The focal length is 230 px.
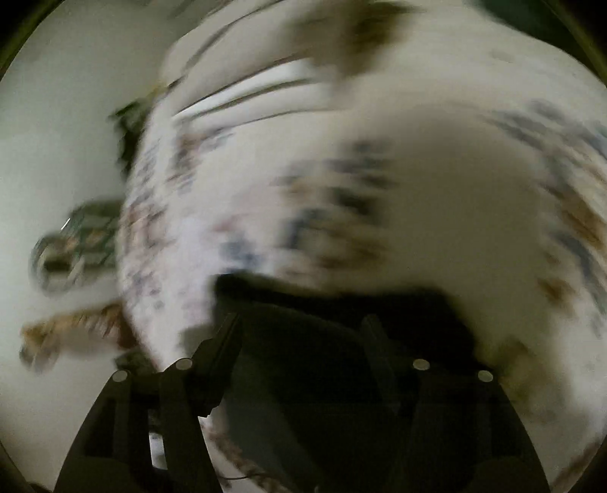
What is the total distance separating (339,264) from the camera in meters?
0.22

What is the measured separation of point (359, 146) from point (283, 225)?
11.6 centimetres

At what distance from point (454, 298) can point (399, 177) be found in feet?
0.38

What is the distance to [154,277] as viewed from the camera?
0.44m

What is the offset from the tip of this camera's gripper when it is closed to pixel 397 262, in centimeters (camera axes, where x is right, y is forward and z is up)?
(7.8, 6.3, 2.8)

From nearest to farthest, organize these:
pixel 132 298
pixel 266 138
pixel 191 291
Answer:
pixel 266 138 < pixel 191 291 < pixel 132 298

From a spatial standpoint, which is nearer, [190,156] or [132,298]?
[190,156]

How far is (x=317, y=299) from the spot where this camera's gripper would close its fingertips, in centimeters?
10.3

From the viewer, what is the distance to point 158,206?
0.43m

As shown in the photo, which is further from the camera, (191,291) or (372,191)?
(191,291)

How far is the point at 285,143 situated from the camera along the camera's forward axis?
0.25 m

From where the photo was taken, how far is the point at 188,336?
1.191 ft

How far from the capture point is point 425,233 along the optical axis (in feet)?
0.59

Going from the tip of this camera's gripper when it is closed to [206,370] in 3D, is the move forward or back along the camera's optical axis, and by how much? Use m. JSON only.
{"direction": "back", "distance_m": 0.057}

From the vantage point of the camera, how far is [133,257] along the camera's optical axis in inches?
20.96

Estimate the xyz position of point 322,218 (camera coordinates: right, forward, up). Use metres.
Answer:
(0.016, 0.229, 0.034)

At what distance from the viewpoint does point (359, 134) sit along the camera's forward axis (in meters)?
0.21

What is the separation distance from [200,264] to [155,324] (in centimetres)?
27.3

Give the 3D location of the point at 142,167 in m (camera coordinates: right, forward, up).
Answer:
(-0.483, 0.532, 0.254)

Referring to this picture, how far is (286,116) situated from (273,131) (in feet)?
0.08

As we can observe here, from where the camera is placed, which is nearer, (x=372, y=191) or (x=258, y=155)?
(x=372, y=191)

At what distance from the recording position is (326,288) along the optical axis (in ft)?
0.74

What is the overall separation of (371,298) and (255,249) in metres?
0.14

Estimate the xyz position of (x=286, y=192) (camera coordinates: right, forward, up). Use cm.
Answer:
(-2.1, 25.1, 6.6)

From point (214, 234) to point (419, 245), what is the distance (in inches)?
10.35

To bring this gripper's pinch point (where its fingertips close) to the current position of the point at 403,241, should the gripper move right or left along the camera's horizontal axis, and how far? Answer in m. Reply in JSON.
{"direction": "right", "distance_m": 0.083}

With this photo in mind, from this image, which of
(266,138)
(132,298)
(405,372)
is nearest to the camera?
(405,372)
